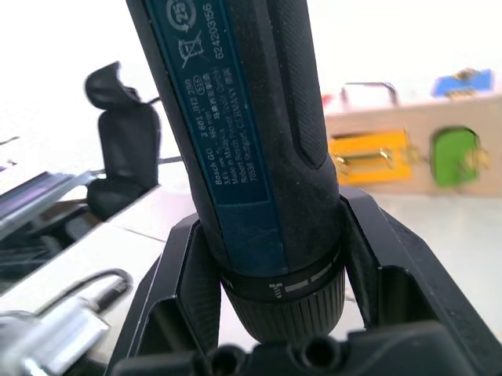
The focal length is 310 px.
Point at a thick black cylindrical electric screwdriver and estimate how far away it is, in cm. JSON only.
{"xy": [232, 62], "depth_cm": 5.6}
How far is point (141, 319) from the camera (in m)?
0.06
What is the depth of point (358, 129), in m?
0.43
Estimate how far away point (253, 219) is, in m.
0.07
